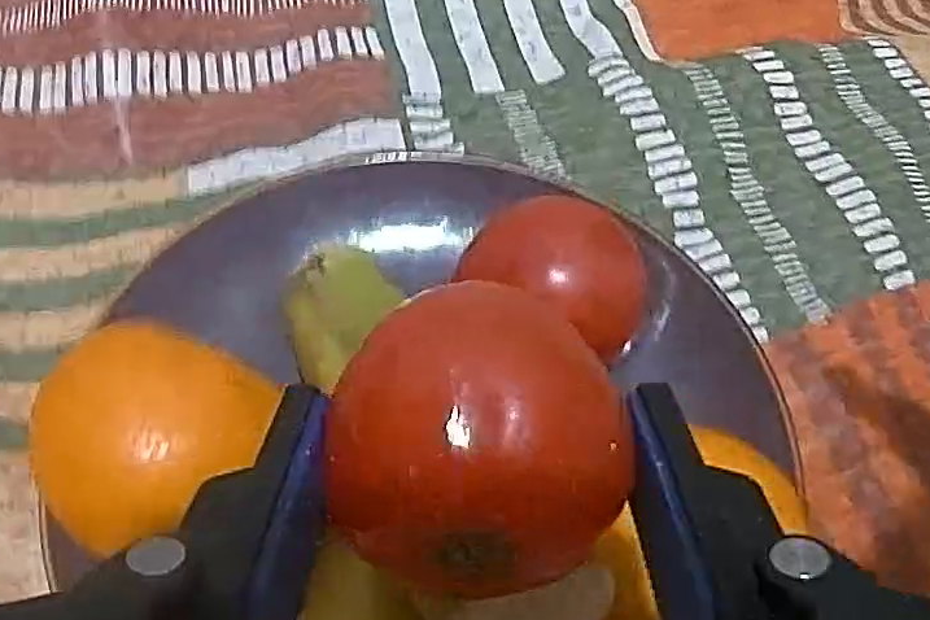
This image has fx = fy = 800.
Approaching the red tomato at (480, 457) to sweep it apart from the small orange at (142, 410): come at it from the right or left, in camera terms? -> left
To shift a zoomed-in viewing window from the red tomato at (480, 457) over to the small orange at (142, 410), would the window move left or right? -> left
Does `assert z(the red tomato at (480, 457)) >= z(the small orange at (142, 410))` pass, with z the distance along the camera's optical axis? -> no
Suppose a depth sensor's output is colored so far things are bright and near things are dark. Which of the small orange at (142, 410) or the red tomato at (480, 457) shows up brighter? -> the small orange
